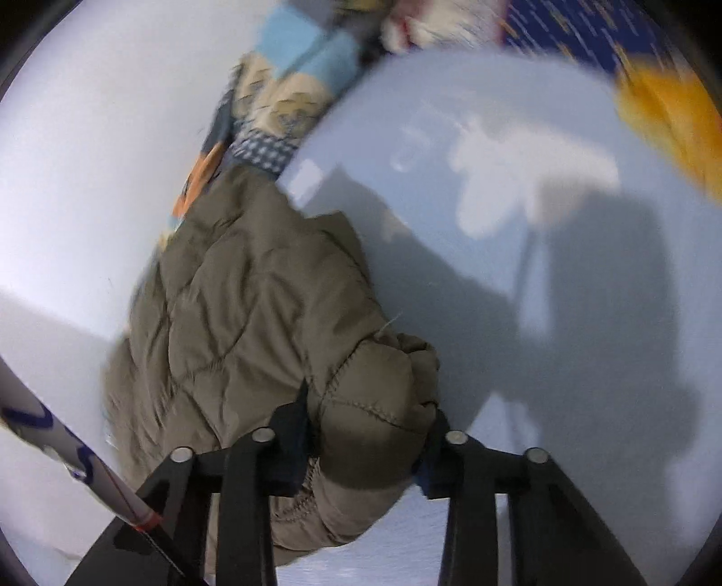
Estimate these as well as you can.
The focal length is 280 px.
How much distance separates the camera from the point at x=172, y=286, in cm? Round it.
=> 20 cm
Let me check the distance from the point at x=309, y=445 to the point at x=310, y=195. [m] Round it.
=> 0.33 m
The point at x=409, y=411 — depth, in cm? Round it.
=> 8 cm
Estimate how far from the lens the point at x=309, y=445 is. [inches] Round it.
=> 3 in
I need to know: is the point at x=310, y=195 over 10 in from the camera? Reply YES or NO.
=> YES
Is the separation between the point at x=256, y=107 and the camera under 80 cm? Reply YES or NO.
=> YES
